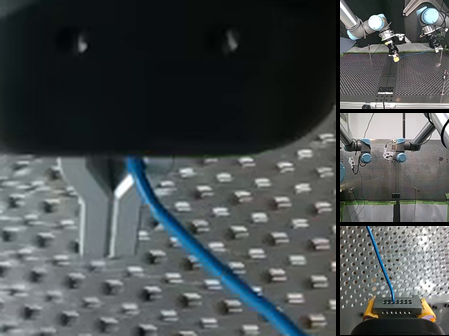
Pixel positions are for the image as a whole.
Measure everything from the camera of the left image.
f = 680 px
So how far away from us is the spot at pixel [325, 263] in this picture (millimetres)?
363 mm.
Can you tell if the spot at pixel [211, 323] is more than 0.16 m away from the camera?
Yep.
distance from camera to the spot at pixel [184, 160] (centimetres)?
38.2 cm.
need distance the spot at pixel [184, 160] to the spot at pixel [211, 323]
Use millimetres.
91 mm.
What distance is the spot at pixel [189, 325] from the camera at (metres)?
0.348 m.
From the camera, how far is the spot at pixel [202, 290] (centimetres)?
35.4 cm.
